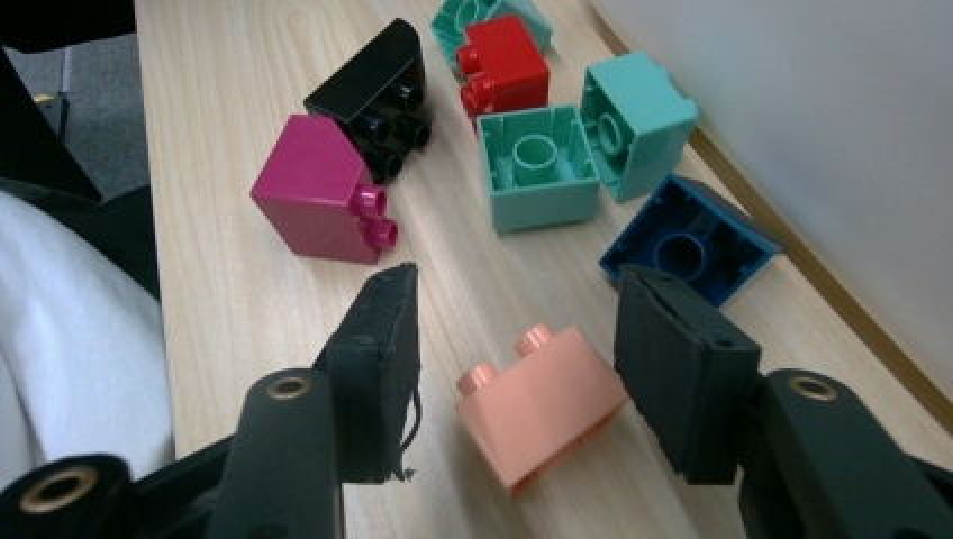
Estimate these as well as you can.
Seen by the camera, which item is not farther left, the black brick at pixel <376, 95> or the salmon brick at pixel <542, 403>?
the salmon brick

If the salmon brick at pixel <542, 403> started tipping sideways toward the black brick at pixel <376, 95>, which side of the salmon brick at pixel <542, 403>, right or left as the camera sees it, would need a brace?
left

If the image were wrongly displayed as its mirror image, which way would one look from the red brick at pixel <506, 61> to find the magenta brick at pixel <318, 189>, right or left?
right

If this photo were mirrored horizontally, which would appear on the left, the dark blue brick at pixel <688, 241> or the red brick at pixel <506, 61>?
the dark blue brick

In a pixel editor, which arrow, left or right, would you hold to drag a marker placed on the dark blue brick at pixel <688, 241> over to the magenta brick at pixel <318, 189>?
left

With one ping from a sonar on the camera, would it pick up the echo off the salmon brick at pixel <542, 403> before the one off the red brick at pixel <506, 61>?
yes

